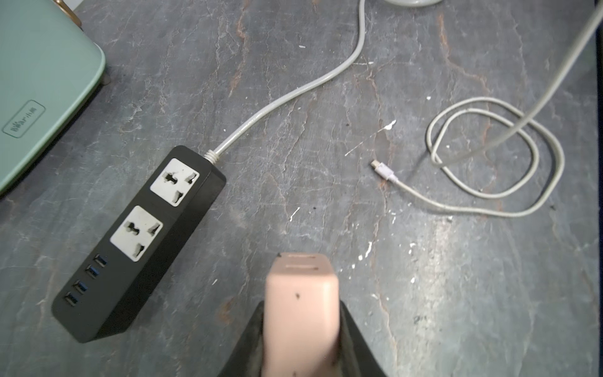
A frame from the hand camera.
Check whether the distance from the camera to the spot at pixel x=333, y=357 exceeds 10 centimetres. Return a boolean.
False
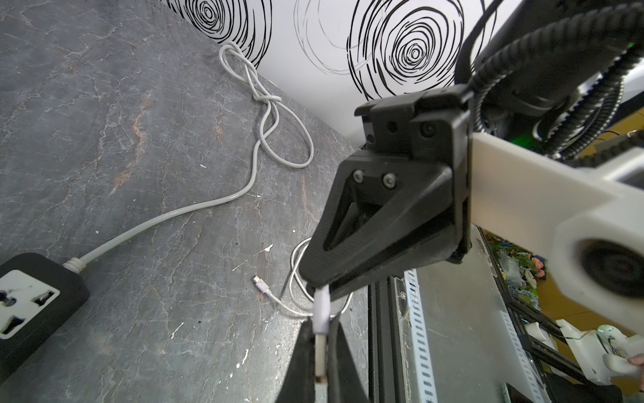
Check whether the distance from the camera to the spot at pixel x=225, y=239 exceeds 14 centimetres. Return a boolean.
True
